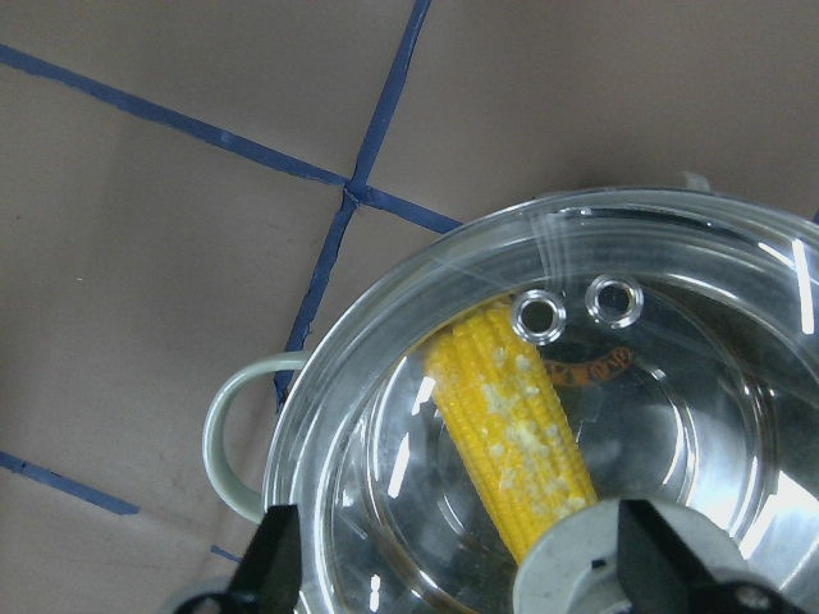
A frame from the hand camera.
Relative to the gripper, how far over to the left or right is the corn?
A. right: 0.9in
B. left: 0.9in
Answer:
A.
Along the gripper frame's vertical axis, how far is the corn from where the gripper points in inches?
Answer:
Up: 0.5in.
